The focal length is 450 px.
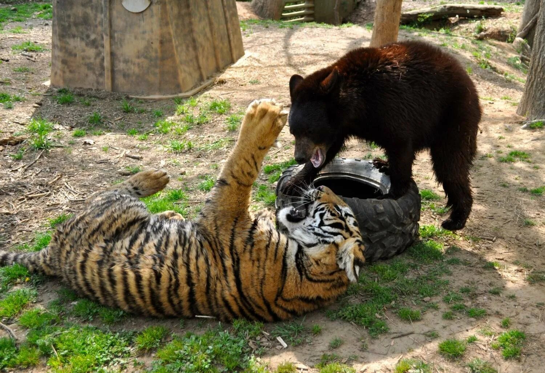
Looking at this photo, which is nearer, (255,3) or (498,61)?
(498,61)

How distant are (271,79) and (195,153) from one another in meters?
3.63

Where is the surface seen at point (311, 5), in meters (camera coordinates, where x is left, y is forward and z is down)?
(-1.69, 19.20, -7.76)

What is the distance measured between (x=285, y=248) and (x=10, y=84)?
8.04 m

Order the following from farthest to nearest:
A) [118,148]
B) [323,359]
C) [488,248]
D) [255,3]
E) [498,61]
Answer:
[255,3] → [498,61] → [118,148] → [488,248] → [323,359]

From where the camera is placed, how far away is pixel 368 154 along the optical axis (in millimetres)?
7031

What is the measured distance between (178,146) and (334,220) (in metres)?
3.87

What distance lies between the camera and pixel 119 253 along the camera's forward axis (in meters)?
3.84

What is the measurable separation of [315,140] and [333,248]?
1.49m

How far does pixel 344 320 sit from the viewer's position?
154 inches

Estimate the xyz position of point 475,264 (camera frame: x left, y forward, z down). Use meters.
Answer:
(-2.12, 4.68, 0.82)

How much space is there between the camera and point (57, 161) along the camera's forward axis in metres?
6.75

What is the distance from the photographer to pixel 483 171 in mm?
6676

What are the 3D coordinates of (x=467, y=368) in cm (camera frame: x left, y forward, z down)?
(-146, 336, 136)

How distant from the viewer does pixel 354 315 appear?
392 cm

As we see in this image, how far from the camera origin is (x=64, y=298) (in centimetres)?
410

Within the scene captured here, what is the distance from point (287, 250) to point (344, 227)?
0.57 meters

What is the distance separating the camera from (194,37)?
935 centimetres

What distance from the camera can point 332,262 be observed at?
12.6 feet

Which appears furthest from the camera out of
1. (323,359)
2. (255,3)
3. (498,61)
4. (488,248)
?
(255,3)

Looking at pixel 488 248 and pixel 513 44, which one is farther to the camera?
pixel 513 44

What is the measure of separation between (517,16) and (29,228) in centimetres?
1754

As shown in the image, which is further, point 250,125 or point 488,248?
point 488,248
